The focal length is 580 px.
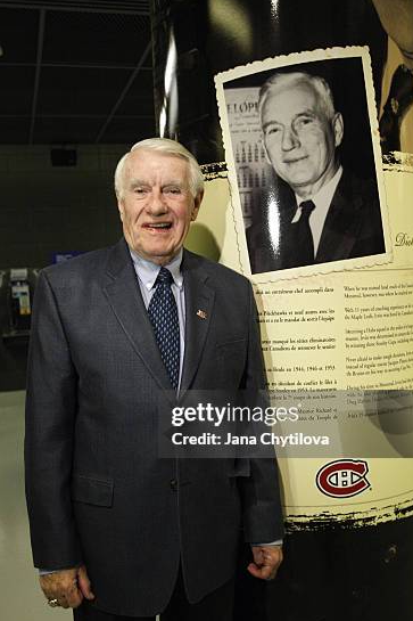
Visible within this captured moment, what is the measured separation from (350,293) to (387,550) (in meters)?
0.72

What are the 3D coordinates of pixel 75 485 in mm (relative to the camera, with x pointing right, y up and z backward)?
(-298, -400, -1327)

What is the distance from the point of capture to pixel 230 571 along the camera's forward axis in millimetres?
1418

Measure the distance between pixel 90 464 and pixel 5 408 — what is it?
596 cm

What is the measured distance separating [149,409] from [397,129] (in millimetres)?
995

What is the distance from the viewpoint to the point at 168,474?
51.2 inches

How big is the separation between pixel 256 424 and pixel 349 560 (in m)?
0.48

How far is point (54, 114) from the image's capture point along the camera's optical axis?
6.47 meters

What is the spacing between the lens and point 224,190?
1.56 metres

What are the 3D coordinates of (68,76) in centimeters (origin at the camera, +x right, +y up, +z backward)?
(-121, 206, -511)

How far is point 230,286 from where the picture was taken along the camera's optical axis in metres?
1.45

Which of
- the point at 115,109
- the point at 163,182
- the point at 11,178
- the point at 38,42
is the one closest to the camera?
the point at 163,182

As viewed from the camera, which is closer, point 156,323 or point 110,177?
point 156,323

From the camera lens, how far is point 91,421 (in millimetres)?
1303

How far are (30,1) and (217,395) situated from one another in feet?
10.2

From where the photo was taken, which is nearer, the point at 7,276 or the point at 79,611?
the point at 79,611

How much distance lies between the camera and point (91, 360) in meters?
1.27

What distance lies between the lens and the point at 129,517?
51.1 inches

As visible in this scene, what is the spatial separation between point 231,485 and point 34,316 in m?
0.62

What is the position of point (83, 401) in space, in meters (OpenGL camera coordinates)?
(-0.28, -0.20, -1.31)

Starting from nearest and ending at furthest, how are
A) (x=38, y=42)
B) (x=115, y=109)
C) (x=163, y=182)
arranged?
(x=163, y=182)
(x=38, y=42)
(x=115, y=109)

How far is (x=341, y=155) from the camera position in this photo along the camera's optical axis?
1.51m

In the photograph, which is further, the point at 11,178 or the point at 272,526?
the point at 11,178
